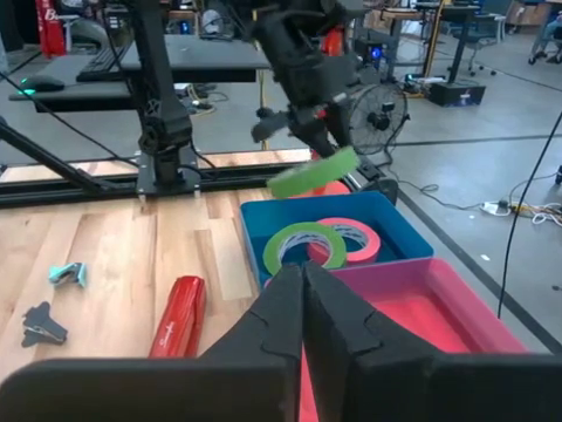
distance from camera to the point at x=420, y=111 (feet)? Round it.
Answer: 13 ft
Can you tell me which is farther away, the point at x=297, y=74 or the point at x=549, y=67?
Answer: The point at x=549, y=67
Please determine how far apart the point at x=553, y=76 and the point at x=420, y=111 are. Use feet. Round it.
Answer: 10 ft
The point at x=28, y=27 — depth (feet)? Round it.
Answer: 16 ft
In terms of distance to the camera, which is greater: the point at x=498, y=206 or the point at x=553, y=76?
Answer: The point at x=553, y=76
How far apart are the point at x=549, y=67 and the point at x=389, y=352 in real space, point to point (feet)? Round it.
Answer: 25 ft
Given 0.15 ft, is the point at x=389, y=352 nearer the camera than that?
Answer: No
